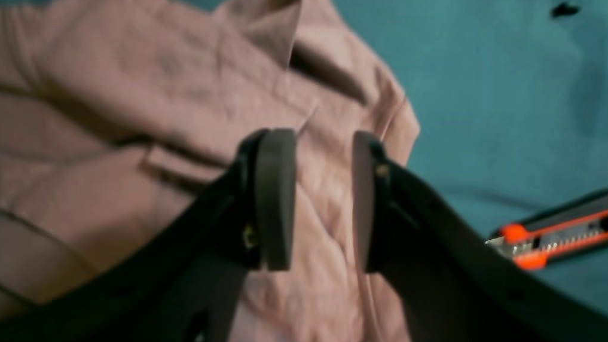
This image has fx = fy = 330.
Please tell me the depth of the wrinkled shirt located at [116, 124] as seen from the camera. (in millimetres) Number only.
207
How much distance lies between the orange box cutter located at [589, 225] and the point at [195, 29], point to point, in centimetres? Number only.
29.5
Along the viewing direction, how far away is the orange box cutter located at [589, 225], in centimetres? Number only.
21.5
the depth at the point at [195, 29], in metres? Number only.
0.211
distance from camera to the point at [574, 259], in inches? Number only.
9.0
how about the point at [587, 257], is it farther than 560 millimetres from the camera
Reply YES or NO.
NO
